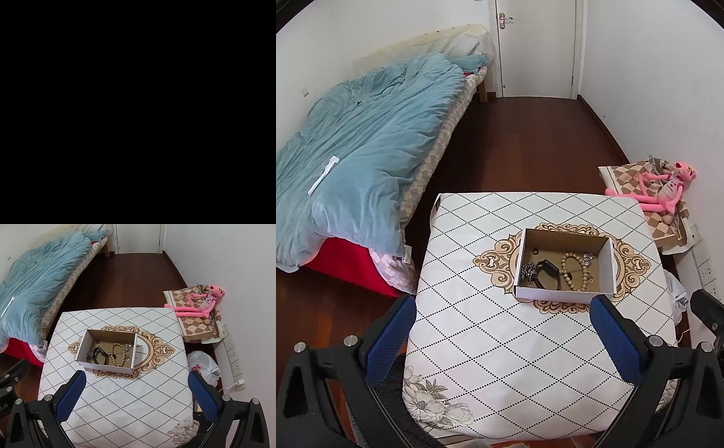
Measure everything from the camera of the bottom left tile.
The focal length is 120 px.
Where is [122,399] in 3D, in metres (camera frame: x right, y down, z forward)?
(-0.046, 0.197, 0.346)

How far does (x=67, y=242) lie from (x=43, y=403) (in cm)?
180.1

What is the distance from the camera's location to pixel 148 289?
134.3cm

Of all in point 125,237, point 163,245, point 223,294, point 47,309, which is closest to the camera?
point 47,309

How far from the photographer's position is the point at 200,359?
0.731 metres

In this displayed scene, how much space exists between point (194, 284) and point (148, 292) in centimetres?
52.3

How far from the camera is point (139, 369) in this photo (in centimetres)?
39.9

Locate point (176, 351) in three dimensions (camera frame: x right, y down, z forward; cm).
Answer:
(14.1, 5.8, 43.2)

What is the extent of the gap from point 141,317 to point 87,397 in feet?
1.234

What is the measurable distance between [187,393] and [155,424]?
0.475ft

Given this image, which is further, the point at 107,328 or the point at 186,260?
the point at 186,260

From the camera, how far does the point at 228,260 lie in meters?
0.504

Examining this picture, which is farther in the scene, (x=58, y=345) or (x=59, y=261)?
(x=59, y=261)

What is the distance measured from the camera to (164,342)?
45.5 centimetres

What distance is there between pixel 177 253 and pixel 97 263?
1.333m

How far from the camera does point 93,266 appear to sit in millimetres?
1749

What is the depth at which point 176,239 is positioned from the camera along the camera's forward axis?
4.131ft

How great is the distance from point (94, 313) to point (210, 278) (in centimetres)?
87.9

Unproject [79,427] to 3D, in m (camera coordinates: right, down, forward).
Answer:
(-0.188, 0.295, 0.283)

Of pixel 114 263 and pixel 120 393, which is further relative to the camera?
pixel 114 263

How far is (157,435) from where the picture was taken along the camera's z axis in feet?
0.913

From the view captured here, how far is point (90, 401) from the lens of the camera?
33.6 centimetres

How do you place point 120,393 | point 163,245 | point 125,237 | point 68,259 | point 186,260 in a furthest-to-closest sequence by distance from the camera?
1. point 163,245
2. point 125,237
3. point 186,260
4. point 68,259
5. point 120,393
